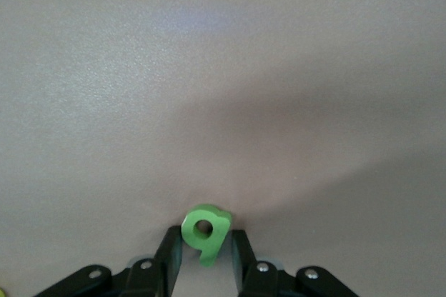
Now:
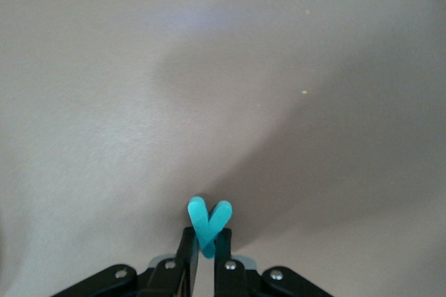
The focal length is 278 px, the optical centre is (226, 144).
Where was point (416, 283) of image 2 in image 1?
[288, 141]
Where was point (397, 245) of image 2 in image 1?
[282, 81]
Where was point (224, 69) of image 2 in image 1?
out of view
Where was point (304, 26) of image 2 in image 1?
out of view
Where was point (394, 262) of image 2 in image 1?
[273, 102]
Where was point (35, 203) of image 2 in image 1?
out of view
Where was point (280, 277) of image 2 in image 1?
on the gripper
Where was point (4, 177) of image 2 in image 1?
out of view
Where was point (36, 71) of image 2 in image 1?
out of view
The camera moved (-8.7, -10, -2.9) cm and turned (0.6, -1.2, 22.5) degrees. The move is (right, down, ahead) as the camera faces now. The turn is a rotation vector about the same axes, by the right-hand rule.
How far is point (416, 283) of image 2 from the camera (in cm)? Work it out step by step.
In image 1: (288, 141)
Lens distortion: small
Corrected for the turn = (288, 141) rotated by (-0.6, 1.2, -22.5) degrees = (289, 119)
Disparity in y = 119 - 283 = -164 px
Pixels from centre = 119 - 144 = -25 px
Depth = (focal length * move down - pixels from centre * move ahead) / disparity = (278 * (-10) - (-25) * (-2.9)) / (-164) = (-2780 - 72.5) / (-164) = -2852.5 / (-164) = 17.4 cm
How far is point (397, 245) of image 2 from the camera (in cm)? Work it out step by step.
In image 1: (282, 81)
Lens distortion: small
Corrected for the turn = (282, 81) rotated by (-0.6, 1.2, -22.5) degrees = (260, 66)
Disparity in y = 66 - 245 = -179 px
Pixels from centre = 66 - 144 = -78 px
Depth = (focal length * move down - pixels from centre * move ahead) / disparity = (278 * (-10) - (-78) * (-2.9)) / (-179) = (-2780 - 226.2) / (-179) = -3006.2 / (-179) = 16.8 cm
